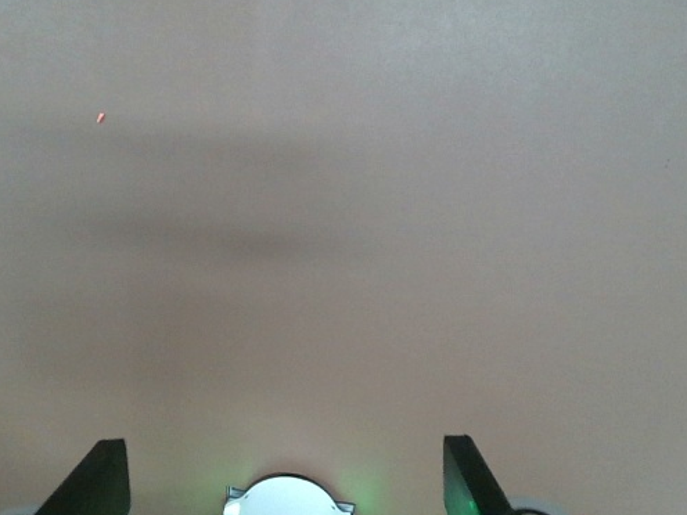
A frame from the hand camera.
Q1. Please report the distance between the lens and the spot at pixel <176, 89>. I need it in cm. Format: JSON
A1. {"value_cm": 60.4}

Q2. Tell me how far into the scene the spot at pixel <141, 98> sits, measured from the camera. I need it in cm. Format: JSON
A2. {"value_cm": 60.9}

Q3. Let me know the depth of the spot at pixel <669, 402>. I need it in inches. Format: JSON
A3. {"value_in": 28.6}

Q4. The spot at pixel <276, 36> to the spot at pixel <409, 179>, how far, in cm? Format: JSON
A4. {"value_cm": 22.0}

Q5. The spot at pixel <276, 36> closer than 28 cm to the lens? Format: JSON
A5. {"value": false}

